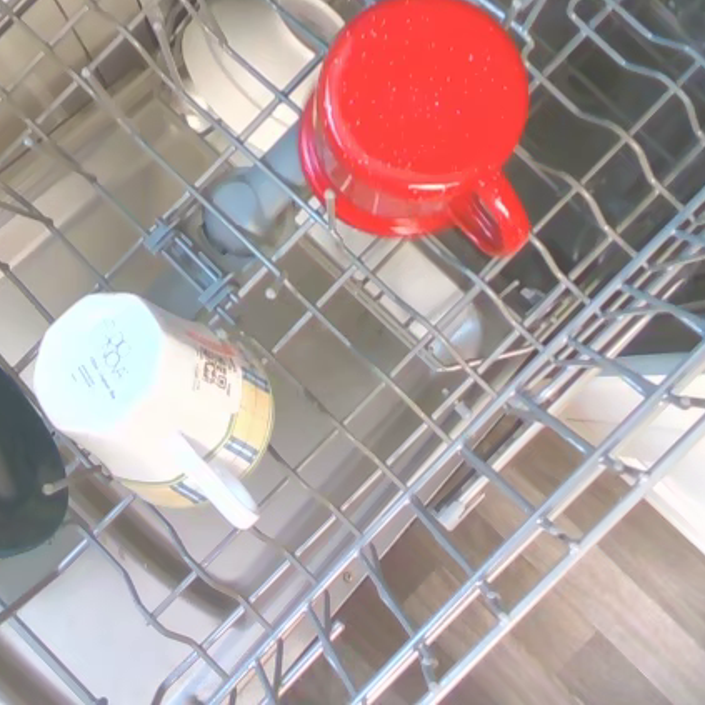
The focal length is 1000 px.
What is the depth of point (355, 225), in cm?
44.6
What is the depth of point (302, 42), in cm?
71.8
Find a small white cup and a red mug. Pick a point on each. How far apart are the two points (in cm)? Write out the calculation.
Small white cup: at (152, 402), depth ≈ 37.6 cm
Red mug: at (417, 112), depth ≈ 37.5 cm
Gap across the image ≈ 14.8 cm
Depth gap = 37.6 − 37.5 = 0.1 cm
Distance = √(gap across the image² + depth gap²) = √(14.8² + 0.1²) = 14.8 cm
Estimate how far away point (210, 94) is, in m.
0.729
